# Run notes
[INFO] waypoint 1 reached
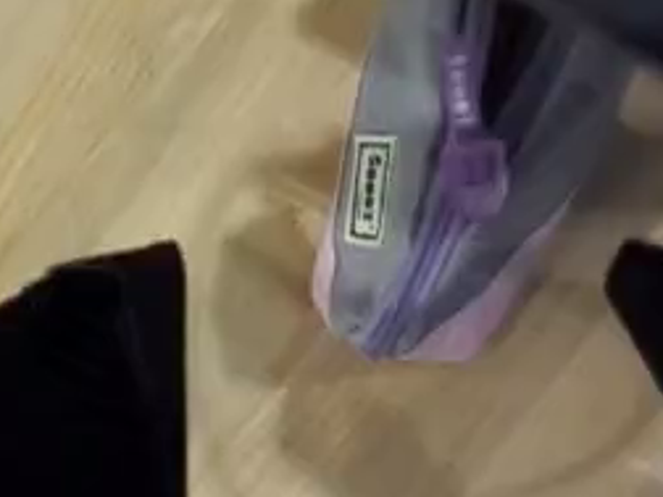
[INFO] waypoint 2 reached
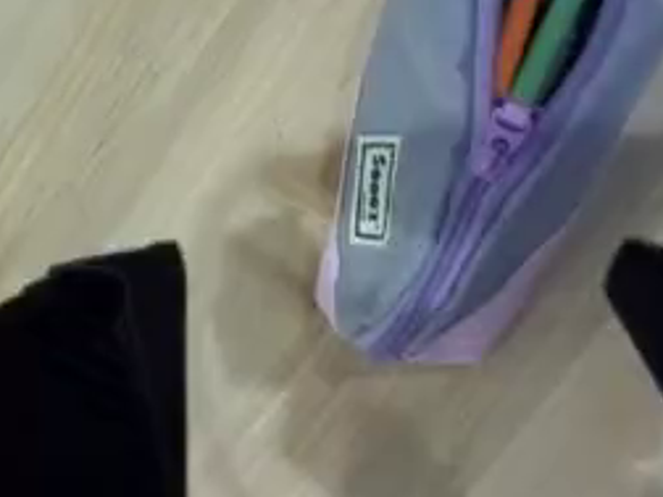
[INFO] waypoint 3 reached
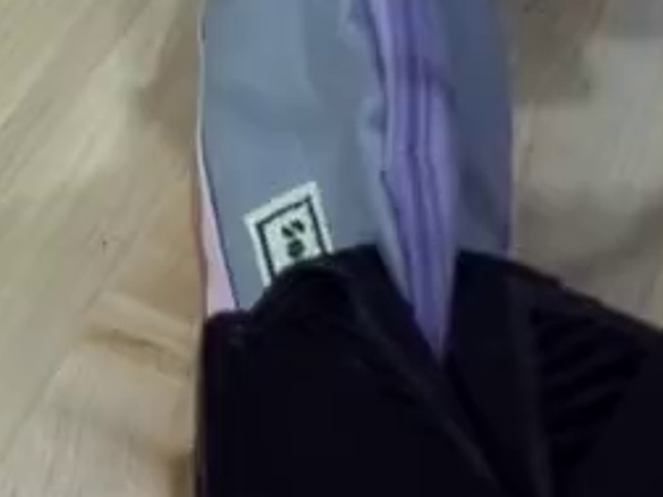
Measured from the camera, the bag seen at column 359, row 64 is 8 in away.
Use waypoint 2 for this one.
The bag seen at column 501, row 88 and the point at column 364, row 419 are 6 in apart.
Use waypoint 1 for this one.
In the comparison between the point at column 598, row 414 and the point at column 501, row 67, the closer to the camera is the point at column 501, row 67.
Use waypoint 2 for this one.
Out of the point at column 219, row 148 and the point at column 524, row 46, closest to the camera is the point at column 524, row 46.
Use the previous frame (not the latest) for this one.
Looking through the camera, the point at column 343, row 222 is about 14 in away.
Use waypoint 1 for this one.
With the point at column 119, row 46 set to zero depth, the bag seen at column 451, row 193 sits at -4 in.
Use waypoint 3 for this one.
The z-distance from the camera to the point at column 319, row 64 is 8 in.
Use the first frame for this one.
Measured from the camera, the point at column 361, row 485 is 16 in away.
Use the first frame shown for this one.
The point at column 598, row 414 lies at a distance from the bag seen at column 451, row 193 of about 5 in.
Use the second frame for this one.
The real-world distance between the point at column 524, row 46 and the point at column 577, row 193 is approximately 2 in.
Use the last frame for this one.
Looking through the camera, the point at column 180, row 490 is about 10 in away.
